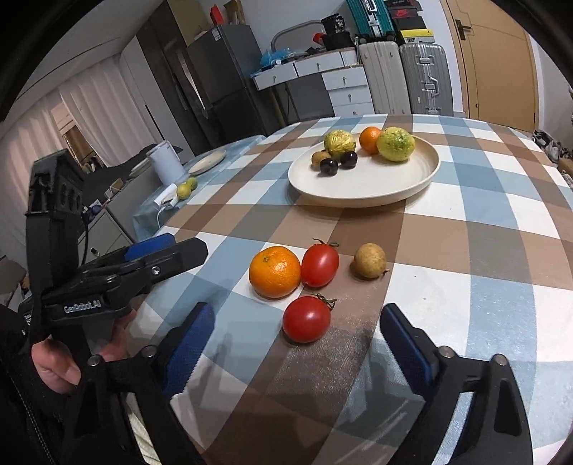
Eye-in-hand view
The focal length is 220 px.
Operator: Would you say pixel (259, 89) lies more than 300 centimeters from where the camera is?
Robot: no
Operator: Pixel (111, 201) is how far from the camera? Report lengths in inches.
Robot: 34.5 inches
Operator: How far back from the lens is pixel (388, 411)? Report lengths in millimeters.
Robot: 93 millimeters
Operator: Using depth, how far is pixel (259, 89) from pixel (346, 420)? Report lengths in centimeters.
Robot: 218.3 centimeters
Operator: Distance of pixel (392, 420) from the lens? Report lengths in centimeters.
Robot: 8.7 centimeters
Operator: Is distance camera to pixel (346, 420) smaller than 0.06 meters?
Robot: no
